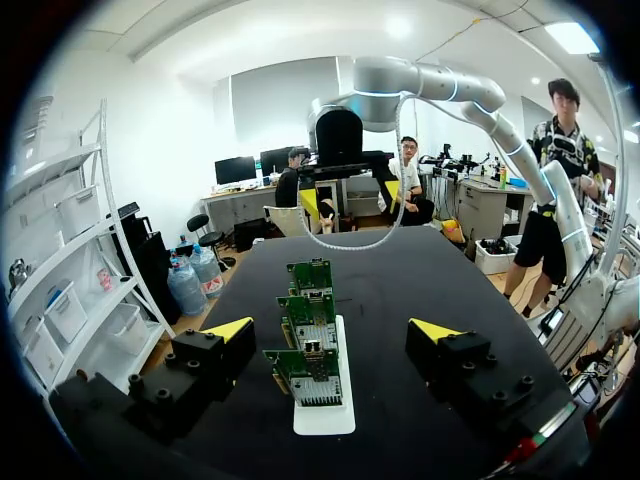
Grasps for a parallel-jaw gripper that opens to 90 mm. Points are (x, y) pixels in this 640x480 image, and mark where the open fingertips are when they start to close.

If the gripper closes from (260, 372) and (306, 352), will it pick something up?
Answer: No

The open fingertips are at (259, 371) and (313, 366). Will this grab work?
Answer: No

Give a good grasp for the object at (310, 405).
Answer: [[258, 360], [349, 364]]

